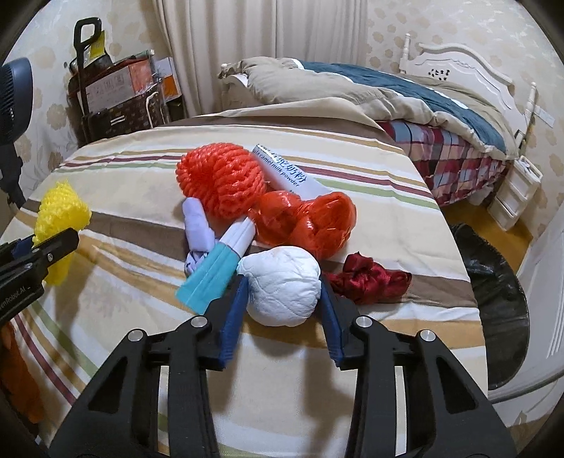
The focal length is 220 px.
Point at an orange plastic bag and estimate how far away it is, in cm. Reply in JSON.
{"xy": [320, 224], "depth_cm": 13.8}
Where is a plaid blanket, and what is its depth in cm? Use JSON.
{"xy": [453, 169], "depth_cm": 64.7}
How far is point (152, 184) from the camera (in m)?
0.223
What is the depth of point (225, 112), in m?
0.361
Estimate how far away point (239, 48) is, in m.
1.346
